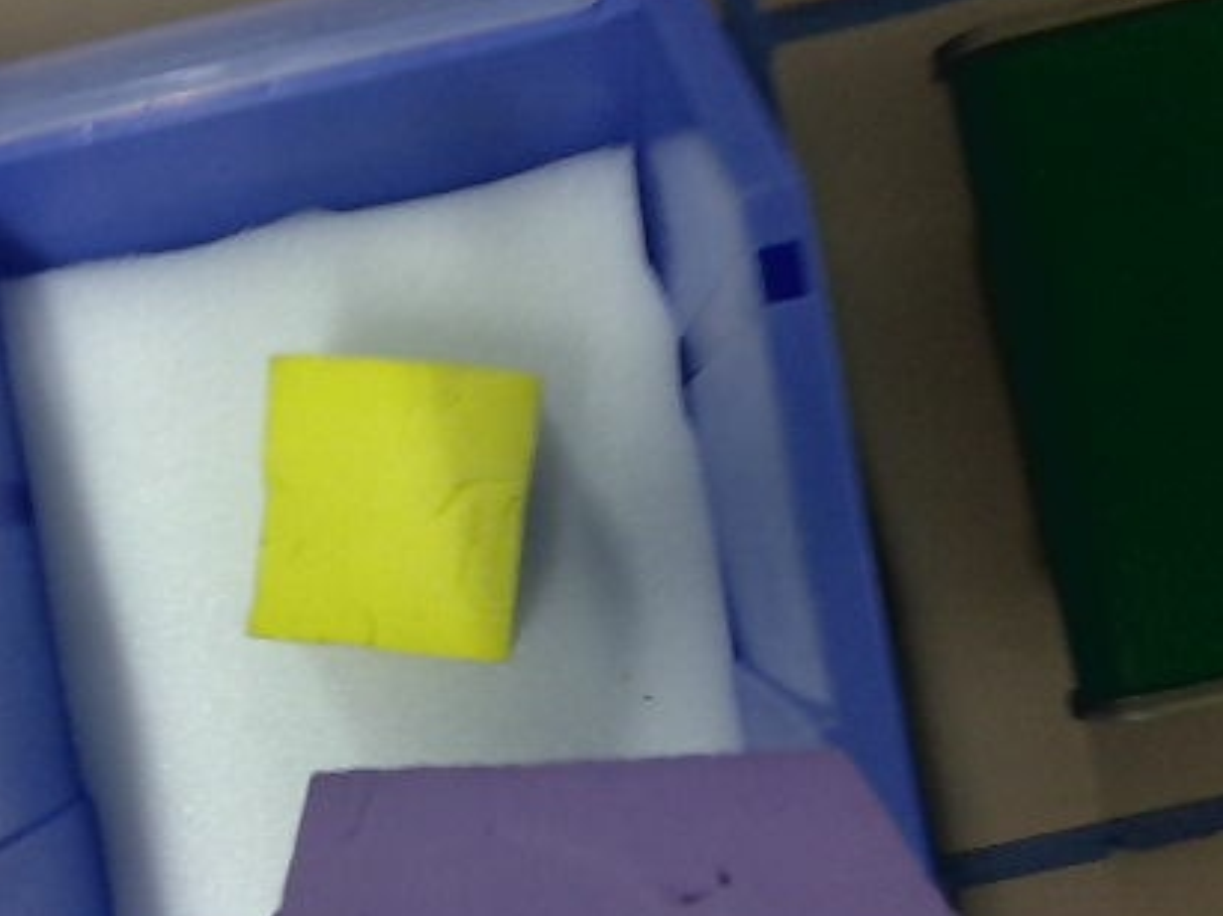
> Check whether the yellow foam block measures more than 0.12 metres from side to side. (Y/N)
N.
